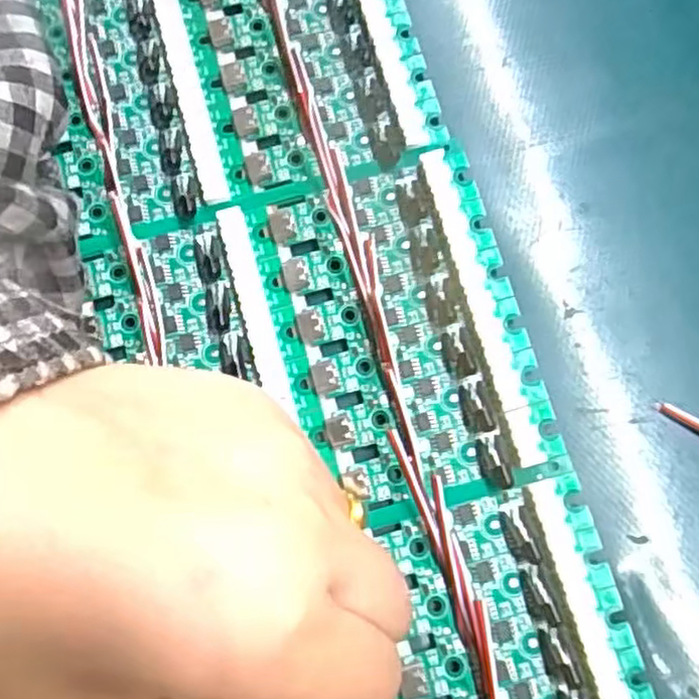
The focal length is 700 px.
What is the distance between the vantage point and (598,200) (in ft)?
0.714

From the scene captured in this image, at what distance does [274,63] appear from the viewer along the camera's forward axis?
0.736 ft

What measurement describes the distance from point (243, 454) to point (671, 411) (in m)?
0.129

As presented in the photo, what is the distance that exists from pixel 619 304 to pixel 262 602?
14.1 cm

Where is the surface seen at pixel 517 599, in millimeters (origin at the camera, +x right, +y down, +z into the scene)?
(46, 68, 191)

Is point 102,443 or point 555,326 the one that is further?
point 555,326

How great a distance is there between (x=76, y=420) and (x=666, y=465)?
0.159m

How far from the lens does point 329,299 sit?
209 mm

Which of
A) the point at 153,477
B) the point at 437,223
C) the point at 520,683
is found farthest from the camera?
the point at 437,223

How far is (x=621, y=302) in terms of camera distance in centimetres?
21.0

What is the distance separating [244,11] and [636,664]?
226mm

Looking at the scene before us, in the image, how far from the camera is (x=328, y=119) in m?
0.221

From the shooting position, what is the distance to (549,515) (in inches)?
7.52

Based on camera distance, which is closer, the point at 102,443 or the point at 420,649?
the point at 102,443

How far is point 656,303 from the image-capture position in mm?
210

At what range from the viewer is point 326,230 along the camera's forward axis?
212mm

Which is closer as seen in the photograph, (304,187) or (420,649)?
(420,649)

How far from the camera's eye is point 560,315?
8.22 inches

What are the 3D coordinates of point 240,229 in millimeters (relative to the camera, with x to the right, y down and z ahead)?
(-33, -36, 211)

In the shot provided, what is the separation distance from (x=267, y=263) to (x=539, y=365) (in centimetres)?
8.6

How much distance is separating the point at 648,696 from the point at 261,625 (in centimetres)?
12.1

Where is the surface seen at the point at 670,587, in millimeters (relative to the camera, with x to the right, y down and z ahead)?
(89, 66, 194)

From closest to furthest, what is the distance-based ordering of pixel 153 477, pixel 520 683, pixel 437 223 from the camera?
pixel 153 477 < pixel 520 683 < pixel 437 223
